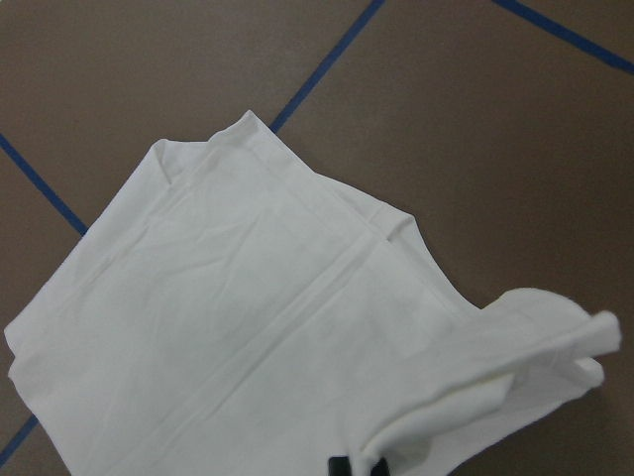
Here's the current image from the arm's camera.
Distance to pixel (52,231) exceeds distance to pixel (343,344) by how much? 10.3 cm
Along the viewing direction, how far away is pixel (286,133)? 40.9 cm
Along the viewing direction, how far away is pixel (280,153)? 39.9 cm
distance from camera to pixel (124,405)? 39.3 cm
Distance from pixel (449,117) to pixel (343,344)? 20.1 cm
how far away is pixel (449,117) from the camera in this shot 37.2 cm
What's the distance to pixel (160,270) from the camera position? 41.1 cm
